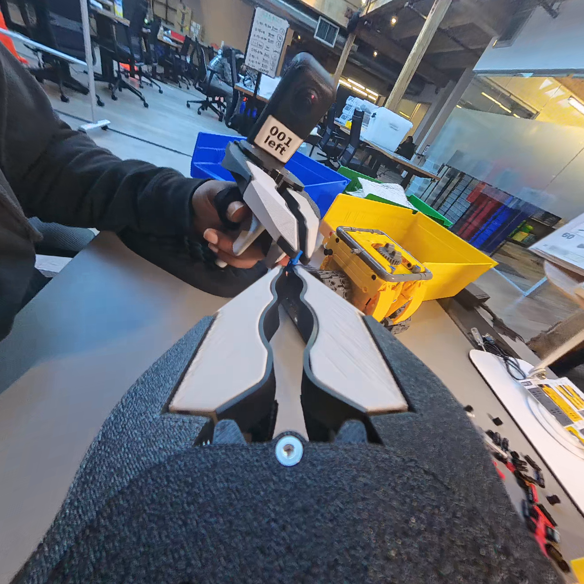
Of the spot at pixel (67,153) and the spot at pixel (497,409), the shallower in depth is the spot at pixel (67,153).
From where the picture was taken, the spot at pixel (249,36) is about 171.1 centimetres away.
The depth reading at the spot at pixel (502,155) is 396.0 centimetres.
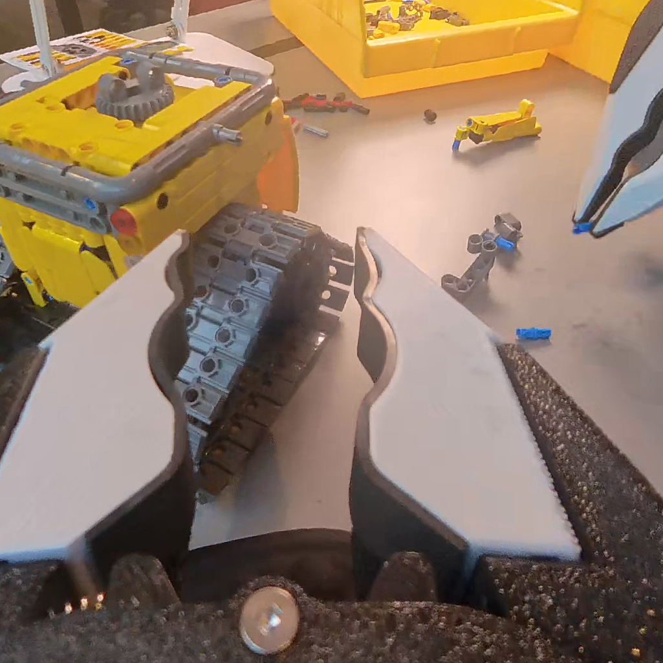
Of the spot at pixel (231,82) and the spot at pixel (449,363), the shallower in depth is the spot at pixel (449,363).
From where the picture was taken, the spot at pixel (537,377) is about 9.2 centimetres away.
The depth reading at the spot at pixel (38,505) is 6.6 centimetres.
